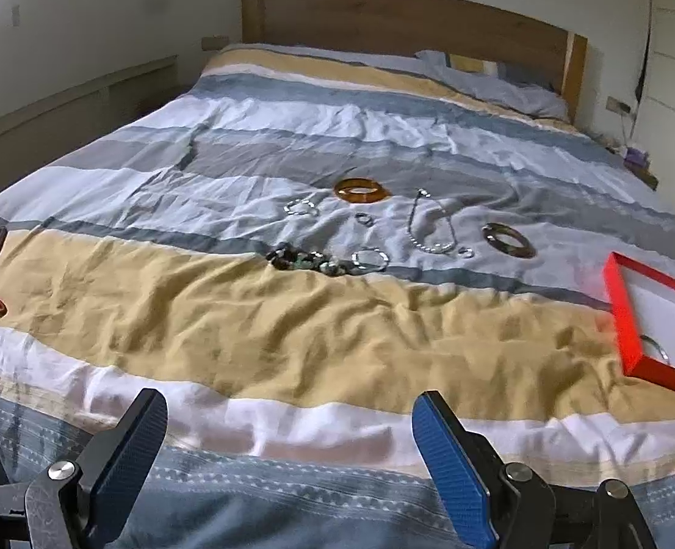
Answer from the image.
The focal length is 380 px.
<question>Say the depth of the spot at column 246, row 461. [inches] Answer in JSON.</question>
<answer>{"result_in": 8.5}</answer>
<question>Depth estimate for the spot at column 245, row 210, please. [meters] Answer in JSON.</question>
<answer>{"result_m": 0.482}</answer>
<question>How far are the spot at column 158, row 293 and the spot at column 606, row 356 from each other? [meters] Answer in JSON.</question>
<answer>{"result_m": 0.479}</answer>
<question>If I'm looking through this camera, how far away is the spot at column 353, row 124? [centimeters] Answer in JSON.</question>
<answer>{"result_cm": 85.2}</answer>
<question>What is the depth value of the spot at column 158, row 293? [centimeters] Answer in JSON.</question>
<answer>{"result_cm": 34.2}</answer>
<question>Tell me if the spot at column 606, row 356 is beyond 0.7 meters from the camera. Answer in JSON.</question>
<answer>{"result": false}</answer>
